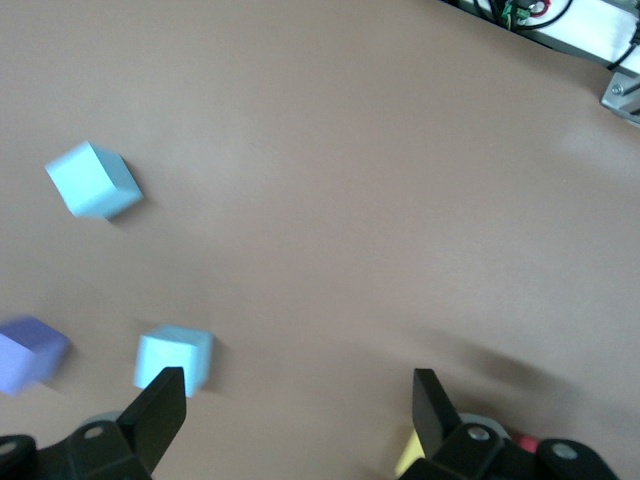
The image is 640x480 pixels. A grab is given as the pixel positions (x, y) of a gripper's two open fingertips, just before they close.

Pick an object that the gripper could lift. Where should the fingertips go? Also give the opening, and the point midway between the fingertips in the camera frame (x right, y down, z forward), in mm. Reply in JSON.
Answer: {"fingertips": [[85, 217], [112, 148]], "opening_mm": 90, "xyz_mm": [-271, -74, 465]}

